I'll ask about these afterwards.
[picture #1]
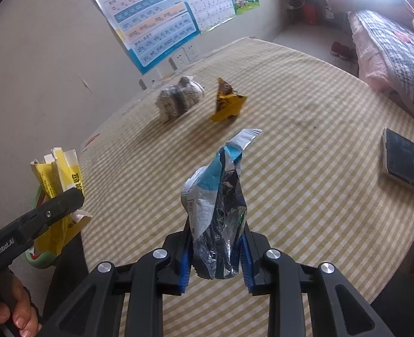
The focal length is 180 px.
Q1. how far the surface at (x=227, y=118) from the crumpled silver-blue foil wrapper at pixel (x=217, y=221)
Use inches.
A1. 7.6 in

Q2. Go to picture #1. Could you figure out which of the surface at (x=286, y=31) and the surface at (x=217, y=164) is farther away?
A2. the surface at (x=286, y=31)

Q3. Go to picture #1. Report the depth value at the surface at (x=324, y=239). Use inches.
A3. 5.2 in

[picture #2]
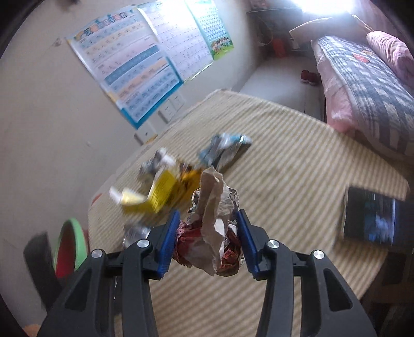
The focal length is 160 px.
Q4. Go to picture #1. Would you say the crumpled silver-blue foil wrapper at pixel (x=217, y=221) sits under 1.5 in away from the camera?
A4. no

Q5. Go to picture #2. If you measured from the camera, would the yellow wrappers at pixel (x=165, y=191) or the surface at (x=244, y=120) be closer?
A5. the yellow wrappers at pixel (x=165, y=191)

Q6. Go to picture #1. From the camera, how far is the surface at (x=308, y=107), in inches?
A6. 8.4 in

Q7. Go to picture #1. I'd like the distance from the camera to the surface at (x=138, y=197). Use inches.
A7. 9.0 in

